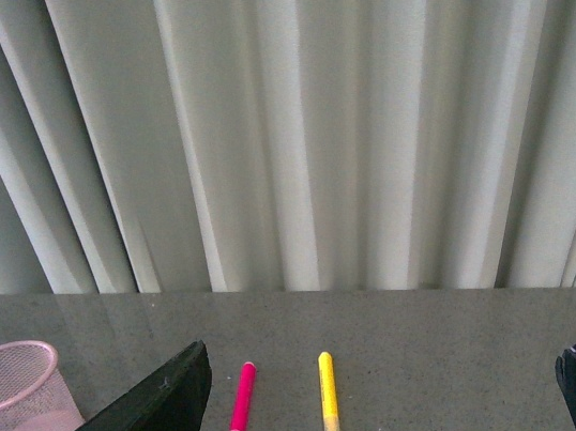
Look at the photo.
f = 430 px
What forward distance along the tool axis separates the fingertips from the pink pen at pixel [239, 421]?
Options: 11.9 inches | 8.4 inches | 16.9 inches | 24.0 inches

8.4 inches

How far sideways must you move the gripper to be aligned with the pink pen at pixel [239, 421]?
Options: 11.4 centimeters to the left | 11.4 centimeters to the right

11.4 centimeters to the left

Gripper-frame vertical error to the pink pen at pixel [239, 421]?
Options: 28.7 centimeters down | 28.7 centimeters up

28.7 centimeters down

